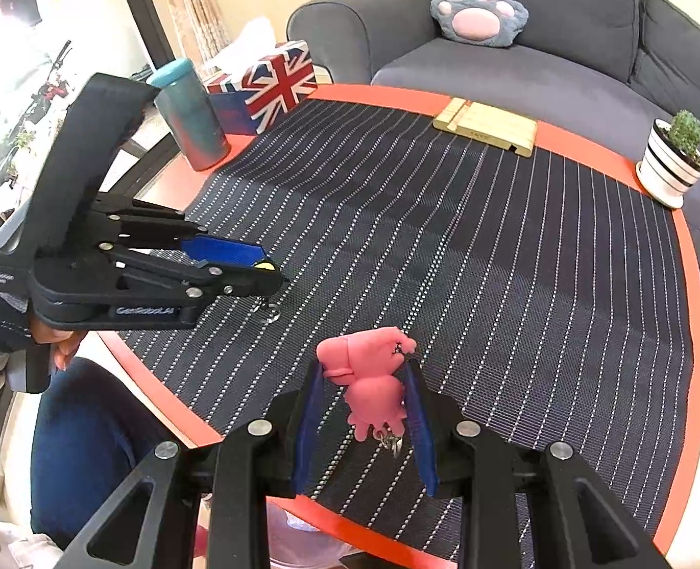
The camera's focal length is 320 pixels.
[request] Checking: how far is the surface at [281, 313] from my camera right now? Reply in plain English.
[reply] In this image, the depth of the surface at [281, 313] is roughly 9.8 inches.
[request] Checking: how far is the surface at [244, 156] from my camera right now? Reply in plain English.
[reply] In this image, the depth of the surface at [244, 156] is roughly 15.0 inches.
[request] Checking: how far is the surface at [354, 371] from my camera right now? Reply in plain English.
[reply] In this image, the depth of the surface at [354, 371] is roughly 4.6 inches.
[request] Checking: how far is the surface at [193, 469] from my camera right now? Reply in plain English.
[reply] In this image, the depth of the surface at [193, 469] is roughly 2.6 inches.
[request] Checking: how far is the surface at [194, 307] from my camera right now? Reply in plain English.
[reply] In this image, the depth of the surface at [194, 307] is roughly 5.2 inches.
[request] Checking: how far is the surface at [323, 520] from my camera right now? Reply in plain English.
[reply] In this image, the depth of the surface at [323, 520] is roughly 6.4 inches.
